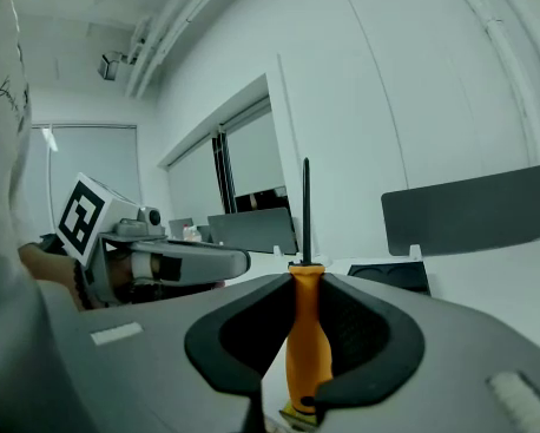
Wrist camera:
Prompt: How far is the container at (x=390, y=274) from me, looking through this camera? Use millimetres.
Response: Estimated at 377 mm.

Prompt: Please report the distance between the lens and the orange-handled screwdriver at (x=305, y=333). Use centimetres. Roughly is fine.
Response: Maybe 11 cm.

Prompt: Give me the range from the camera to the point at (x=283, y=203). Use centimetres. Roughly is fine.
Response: I'd estimate 120 cm.

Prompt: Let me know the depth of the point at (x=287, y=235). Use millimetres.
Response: Approximately 889 mm.

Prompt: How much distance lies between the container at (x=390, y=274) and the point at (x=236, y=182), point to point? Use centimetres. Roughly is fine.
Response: I'd say 133 cm.

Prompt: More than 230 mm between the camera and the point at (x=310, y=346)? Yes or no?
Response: No

